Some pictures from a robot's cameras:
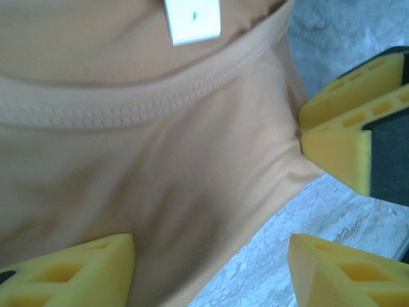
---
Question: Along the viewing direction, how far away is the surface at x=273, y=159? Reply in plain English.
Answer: About 5.3 in from the camera.

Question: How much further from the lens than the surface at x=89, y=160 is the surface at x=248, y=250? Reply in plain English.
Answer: Around 3.2 in, I think.

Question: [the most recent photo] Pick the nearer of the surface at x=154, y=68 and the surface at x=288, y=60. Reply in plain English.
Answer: It looks like the surface at x=154, y=68 is nearer.

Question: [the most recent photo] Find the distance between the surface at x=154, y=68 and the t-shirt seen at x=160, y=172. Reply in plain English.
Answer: Just about 1.6 in.

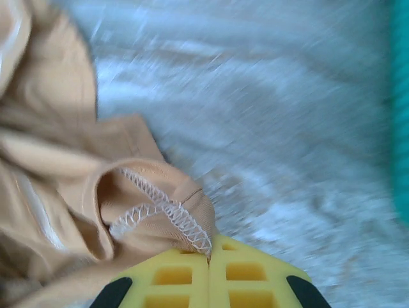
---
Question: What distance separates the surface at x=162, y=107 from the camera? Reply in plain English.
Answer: The depth is 7.7 in.

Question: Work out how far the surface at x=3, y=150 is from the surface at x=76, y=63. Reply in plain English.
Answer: Close to 3.4 in.

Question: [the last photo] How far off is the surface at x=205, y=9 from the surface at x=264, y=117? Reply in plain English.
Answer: They're about 4.2 in apart.

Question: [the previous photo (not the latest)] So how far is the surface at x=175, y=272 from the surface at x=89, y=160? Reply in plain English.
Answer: Around 2.2 in, point to point.

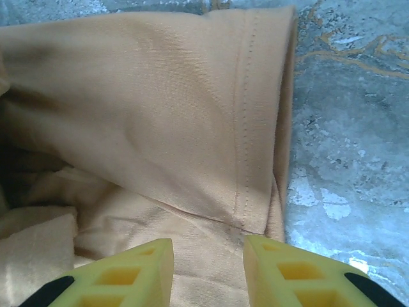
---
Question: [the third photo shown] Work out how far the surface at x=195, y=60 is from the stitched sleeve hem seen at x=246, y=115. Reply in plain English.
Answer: Estimated: 1.5 in.

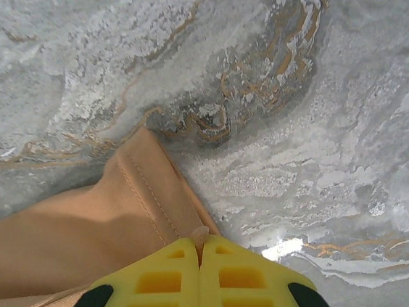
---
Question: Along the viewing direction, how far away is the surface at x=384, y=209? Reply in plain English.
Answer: I'd say 6.5 in.

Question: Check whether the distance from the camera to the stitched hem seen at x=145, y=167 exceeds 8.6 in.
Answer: no

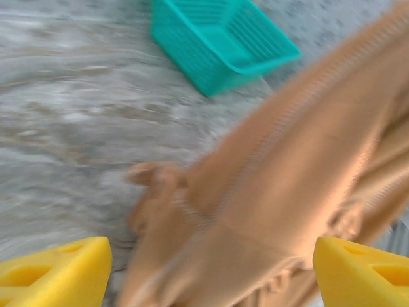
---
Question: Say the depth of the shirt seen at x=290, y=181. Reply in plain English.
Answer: Depth: 4.8 in.

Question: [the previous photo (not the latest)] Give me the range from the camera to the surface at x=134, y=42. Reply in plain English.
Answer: 6.0 in, roughly.

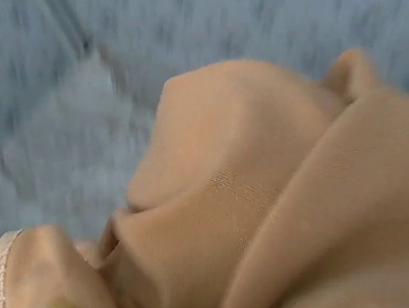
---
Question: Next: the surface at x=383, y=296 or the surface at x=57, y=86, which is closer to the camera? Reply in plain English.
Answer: That would be the surface at x=383, y=296.

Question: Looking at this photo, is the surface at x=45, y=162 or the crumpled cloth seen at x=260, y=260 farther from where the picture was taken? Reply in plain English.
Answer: The farther one is the surface at x=45, y=162.

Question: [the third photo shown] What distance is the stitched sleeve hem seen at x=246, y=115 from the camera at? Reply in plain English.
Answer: The stitched sleeve hem seen at x=246, y=115 sits about 5.0 in away.

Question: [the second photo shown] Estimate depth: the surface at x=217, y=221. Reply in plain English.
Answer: Estimated at 7.0 in.

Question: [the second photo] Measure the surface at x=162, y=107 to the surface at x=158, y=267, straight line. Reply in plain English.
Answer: About 5.7 in.

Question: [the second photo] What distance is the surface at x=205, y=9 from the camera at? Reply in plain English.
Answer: Depth: 8.2 in.

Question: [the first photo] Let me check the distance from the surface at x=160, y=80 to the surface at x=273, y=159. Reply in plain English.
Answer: Somewhere around 2.8 in.

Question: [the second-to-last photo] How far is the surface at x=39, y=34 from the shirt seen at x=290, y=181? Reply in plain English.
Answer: About 17.9 in.

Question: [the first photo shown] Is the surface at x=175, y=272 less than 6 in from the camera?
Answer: yes

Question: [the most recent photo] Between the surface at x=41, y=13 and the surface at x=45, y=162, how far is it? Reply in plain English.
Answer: Straight line: 10.6 in.

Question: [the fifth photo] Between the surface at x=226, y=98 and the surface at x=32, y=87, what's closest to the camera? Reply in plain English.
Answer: Going with the surface at x=32, y=87.

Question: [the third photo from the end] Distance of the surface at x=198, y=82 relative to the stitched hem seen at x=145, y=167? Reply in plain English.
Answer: That's roughly 2.2 in.

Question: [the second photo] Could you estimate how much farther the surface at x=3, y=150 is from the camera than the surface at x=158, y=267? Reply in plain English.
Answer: Estimated 4.2 in.

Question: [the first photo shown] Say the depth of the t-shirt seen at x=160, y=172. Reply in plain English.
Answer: Somewhere near 4.0 in.

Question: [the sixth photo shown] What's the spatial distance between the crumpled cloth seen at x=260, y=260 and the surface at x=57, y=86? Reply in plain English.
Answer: The distance is about 26.6 in.

